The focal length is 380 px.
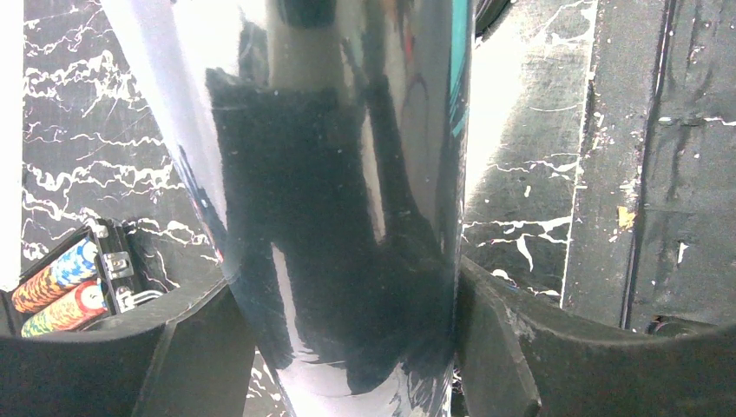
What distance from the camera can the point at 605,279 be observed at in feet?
0.759

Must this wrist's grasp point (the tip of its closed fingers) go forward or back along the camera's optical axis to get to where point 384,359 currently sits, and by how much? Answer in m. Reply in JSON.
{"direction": "back", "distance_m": 0.050}

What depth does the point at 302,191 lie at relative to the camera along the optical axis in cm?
7.0

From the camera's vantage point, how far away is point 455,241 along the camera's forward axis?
98 mm

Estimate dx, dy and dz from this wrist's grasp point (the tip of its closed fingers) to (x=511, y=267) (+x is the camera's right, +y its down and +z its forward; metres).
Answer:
(0.102, 0.019, 0.100)

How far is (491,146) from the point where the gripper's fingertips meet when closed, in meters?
0.150

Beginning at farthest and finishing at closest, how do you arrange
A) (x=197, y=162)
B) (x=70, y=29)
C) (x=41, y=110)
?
1. (x=41, y=110)
2. (x=70, y=29)
3. (x=197, y=162)

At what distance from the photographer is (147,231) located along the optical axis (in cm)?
41.7

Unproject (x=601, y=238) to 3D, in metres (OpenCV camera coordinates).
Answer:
(0.149, 0.016, 0.231)

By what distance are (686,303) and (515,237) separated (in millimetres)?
98

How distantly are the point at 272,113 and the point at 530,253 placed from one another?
0.738 feet

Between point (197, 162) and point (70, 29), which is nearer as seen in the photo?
point (197, 162)

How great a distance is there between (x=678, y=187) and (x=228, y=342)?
249 millimetres

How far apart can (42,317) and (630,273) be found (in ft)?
1.914

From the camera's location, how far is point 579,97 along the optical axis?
0.749 feet

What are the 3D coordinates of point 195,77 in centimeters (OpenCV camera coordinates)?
(-2.6, -2.2, 6.0)

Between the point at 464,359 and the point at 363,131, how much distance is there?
8.8 cm

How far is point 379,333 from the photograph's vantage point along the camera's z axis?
93mm

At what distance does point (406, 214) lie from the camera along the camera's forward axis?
8.0 centimetres

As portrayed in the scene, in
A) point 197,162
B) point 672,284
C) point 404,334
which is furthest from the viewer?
point 672,284

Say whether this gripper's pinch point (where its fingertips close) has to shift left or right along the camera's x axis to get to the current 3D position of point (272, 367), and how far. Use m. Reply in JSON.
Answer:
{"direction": "left", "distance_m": 0.023}

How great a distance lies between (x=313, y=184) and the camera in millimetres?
70

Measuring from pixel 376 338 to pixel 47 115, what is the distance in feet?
2.018

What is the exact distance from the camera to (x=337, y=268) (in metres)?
0.080

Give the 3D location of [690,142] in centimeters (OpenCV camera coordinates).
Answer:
(18.5, -4.0, 20.9)

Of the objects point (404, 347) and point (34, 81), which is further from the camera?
point (34, 81)
